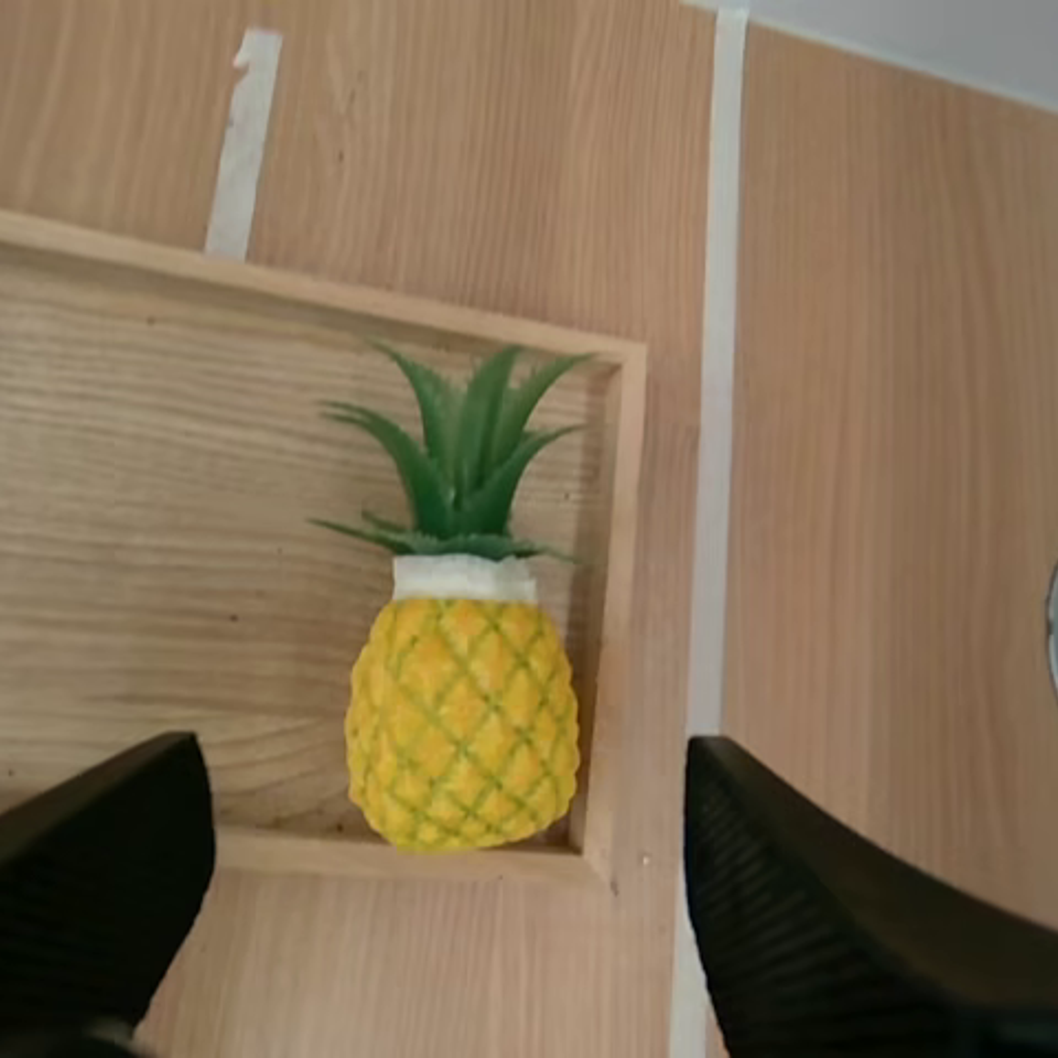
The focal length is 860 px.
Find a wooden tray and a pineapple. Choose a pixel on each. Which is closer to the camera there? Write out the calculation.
Wooden tray: at (89, 457), depth ≈ 23.3 cm
Pineapple: at (461, 715), depth ≈ 19.1 cm
Comparison: 19.1 < 23.3
Closer: pineapple
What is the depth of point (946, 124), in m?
0.342
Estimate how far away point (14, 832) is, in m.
0.081
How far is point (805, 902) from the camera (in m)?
0.076
